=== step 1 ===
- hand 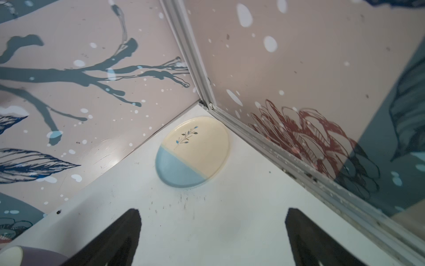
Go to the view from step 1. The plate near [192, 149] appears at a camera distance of 15.4 inches.
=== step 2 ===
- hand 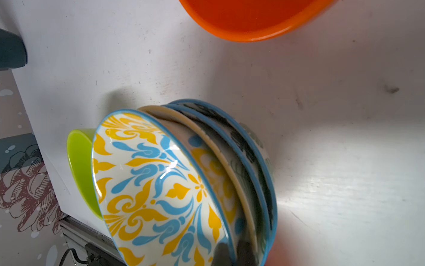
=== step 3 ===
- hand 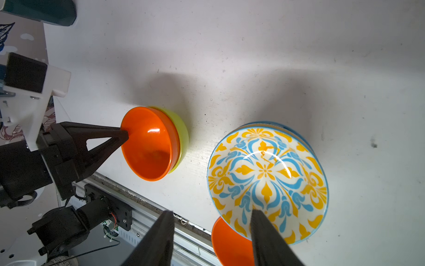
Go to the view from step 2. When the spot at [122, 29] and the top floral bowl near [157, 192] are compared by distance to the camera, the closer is the top floral bowl near [157, 192].
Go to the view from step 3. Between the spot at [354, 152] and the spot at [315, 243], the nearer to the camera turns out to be the spot at [354, 152].
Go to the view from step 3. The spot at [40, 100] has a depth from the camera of 6.4 inches.
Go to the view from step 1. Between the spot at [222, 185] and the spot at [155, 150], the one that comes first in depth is the spot at [222, 185].
